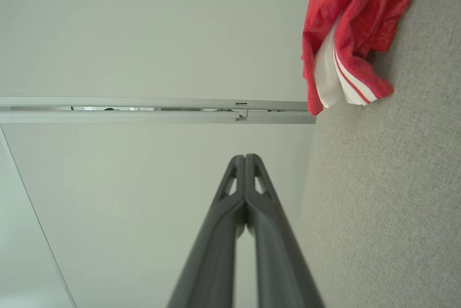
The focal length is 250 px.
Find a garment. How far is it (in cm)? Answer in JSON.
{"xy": [354, 29], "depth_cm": 21.8}
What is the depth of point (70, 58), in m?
0.69
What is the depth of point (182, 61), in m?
0.71
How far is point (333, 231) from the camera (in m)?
0.30
